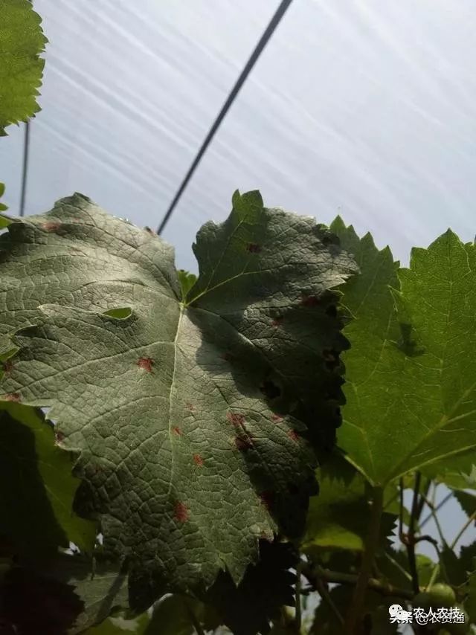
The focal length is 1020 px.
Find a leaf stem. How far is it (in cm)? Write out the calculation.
Position in the image: (366, 562)
Opposite edges: (349, 633), (381, 488)
Span in the image = sqrt((381 - 349)^2 + (633 - 488)^2) = 148 px
Actual span ≈ 7.0 cm
Depth = focal length * actual span / span in the image = 1020 * 7.0 / 148 = 48.2 cm
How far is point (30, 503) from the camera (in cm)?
45.9
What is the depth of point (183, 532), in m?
0.379
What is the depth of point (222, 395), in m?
0.425
